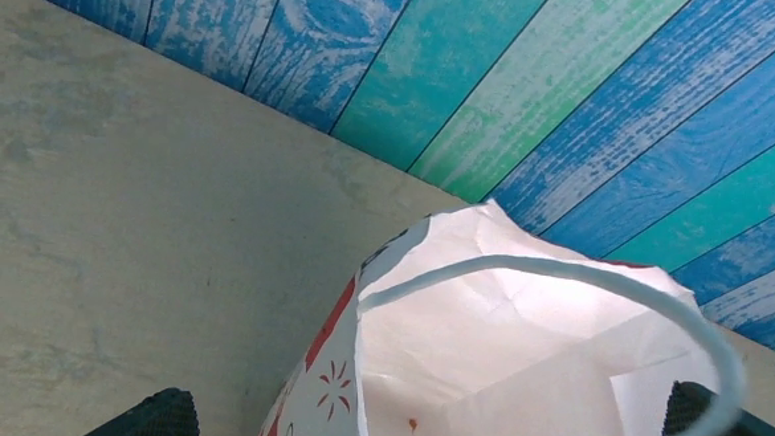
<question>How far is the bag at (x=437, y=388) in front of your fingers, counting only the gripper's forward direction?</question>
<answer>The bag at (x=437, y=388) is 0.202 meters ahead.</answer>
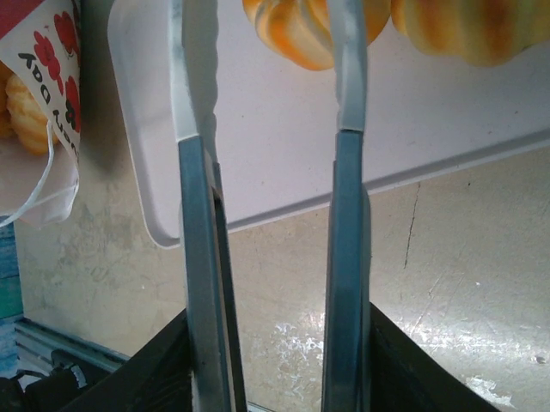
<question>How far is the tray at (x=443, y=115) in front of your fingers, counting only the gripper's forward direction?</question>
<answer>The tray at (x=443, y=115) is 0.117 meters ahead.</answer>
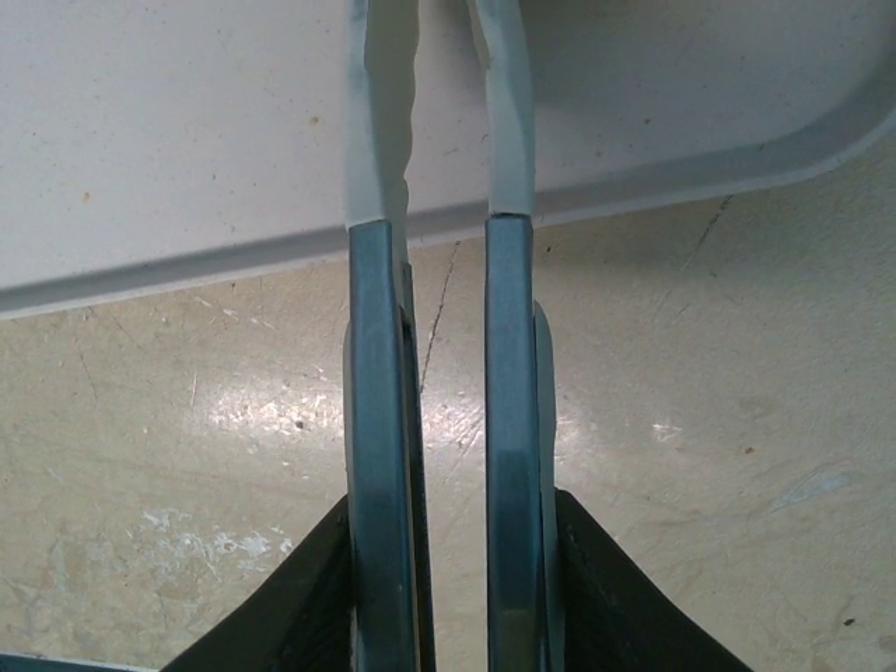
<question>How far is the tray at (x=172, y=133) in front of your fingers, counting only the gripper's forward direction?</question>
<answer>The tray at (x=172, y=133) is 0.096 meters ahead.</answer>
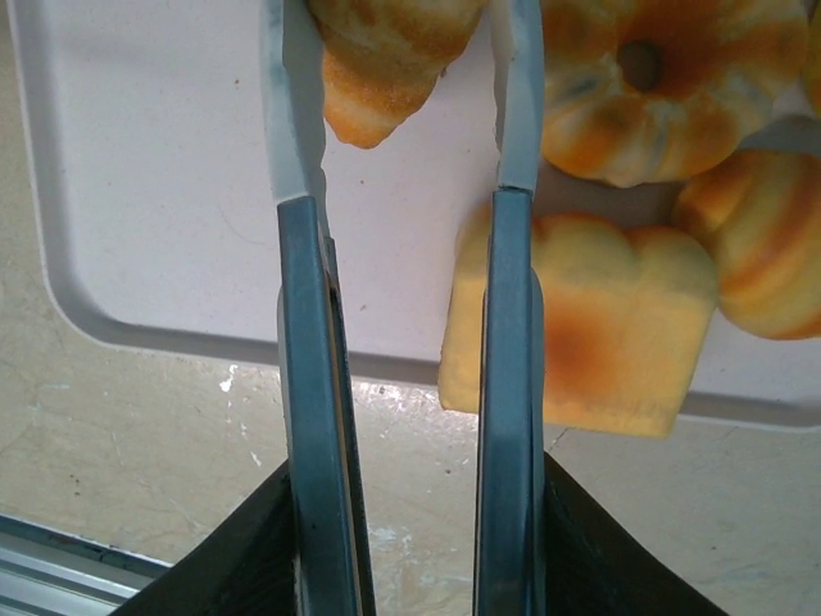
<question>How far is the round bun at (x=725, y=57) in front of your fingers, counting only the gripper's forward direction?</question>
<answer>The round bun at (x=725, y=57) is 0.107 meters ahead.</answer>
